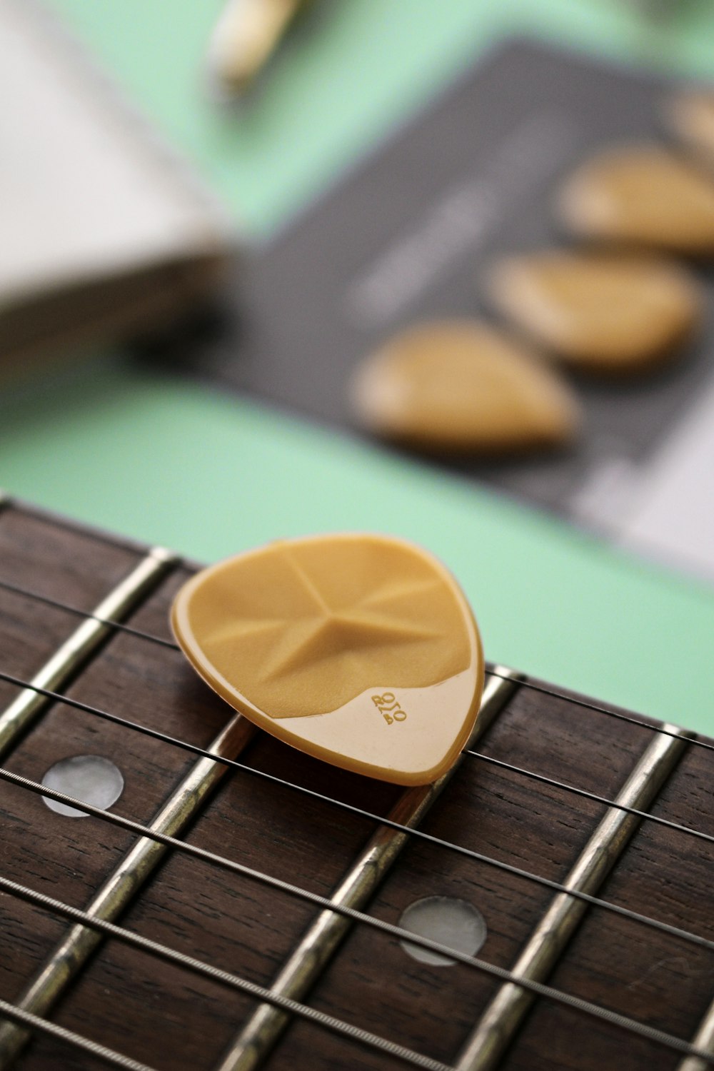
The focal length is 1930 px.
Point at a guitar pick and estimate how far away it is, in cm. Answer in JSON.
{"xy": [340, 650], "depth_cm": 16.2}
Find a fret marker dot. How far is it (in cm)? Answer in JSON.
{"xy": [443, 927], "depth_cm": 15.0}
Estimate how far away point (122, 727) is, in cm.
16.5
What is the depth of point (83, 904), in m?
0.152
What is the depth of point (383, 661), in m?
0.161
